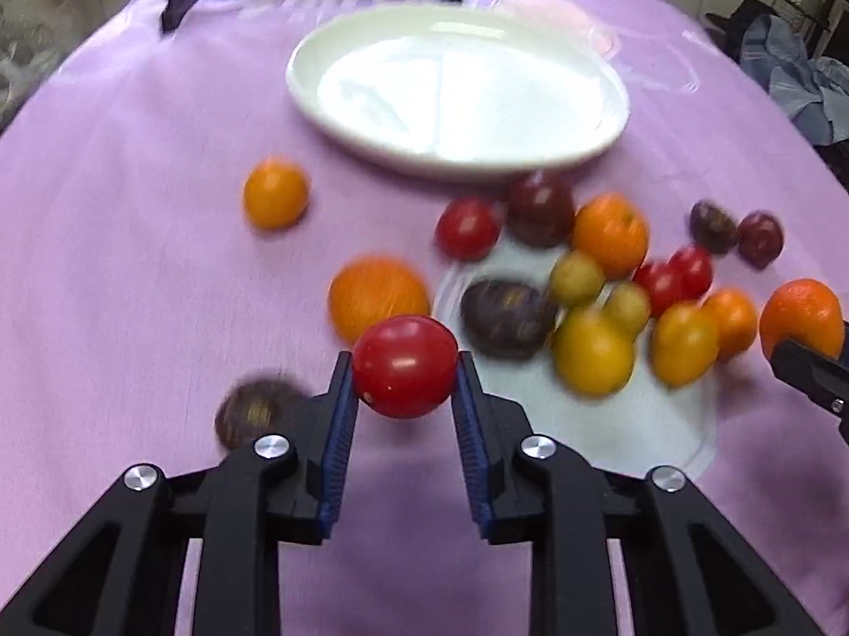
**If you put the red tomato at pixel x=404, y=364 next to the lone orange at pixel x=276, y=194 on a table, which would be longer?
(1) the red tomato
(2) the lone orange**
(2) the lone orange

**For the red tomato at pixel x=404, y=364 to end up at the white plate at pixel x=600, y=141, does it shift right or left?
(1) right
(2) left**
(1) right

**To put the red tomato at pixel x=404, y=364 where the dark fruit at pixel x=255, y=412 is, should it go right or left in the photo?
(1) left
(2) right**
(1) left

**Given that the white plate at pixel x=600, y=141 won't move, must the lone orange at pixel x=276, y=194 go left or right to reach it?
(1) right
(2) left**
(1) right

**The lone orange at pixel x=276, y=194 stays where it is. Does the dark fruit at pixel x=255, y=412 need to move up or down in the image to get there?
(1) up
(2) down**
(1) up

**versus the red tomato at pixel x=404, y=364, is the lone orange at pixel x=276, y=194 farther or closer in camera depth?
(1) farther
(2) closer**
(1) farther

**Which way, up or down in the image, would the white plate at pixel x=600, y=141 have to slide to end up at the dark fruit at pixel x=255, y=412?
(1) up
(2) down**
(2) down

